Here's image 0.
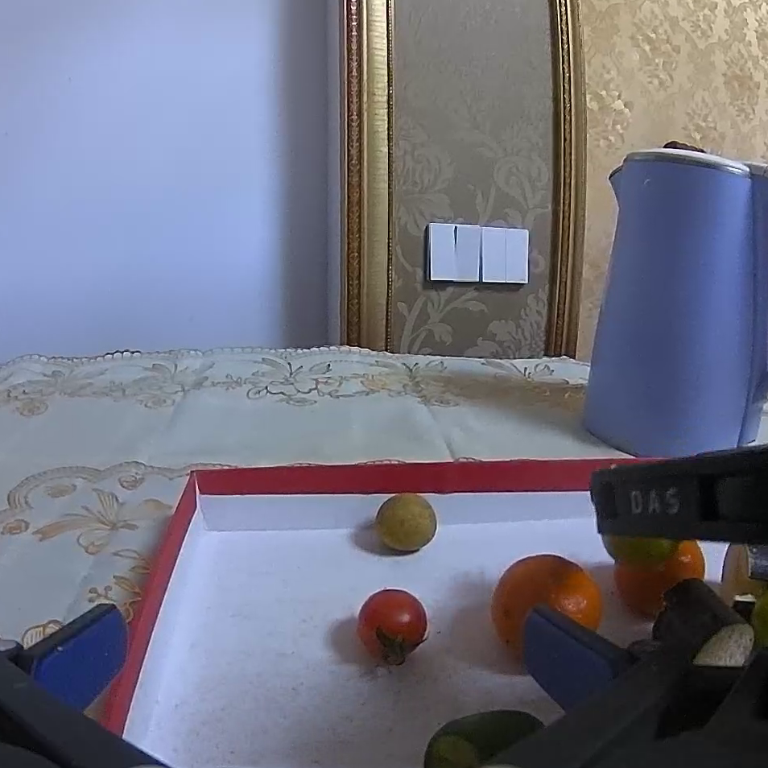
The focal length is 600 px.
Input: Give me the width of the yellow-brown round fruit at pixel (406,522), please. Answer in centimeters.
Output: 3.1 cm
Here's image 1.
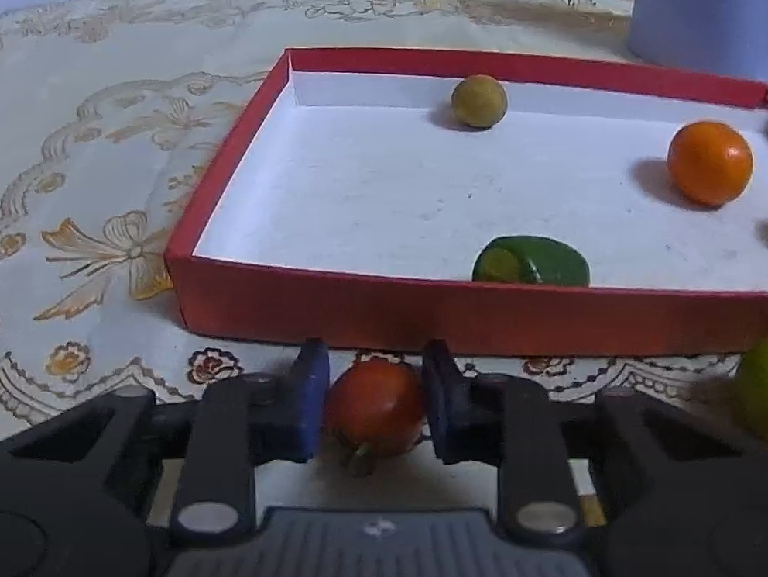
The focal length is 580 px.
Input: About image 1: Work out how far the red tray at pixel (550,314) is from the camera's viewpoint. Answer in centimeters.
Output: 16.1 cm
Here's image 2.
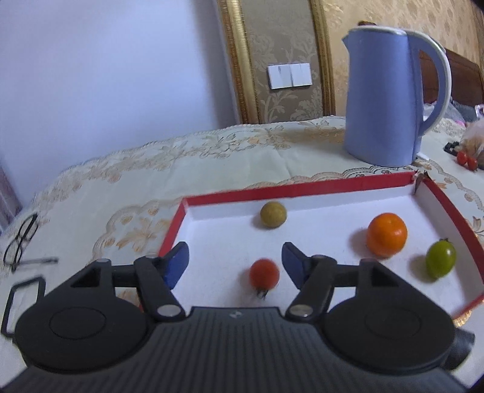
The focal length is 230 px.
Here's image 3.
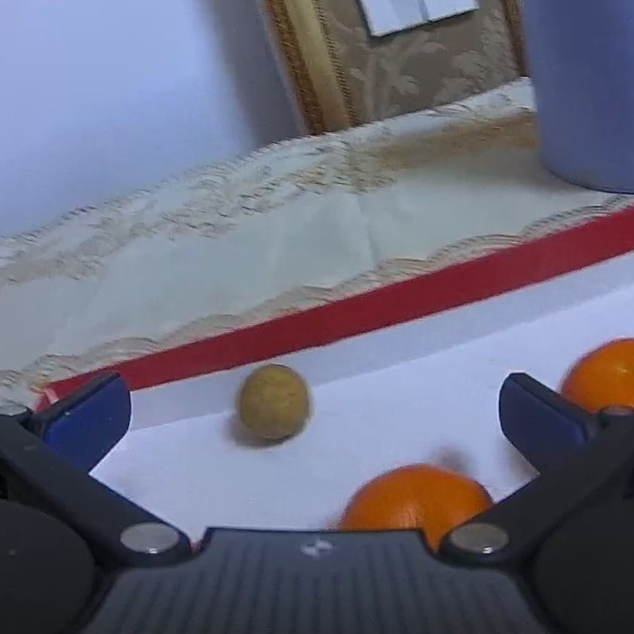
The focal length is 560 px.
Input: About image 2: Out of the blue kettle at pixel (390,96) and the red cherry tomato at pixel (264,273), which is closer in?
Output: The red cherry tomato
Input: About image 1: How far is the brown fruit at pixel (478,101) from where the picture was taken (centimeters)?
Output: 28.9 cm
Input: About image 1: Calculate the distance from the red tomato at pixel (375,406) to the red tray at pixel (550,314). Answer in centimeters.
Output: 6.3 cm
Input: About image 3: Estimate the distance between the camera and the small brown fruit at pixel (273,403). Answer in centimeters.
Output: 19.8 cm
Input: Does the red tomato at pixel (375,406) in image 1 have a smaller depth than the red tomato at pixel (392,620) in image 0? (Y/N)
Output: Y
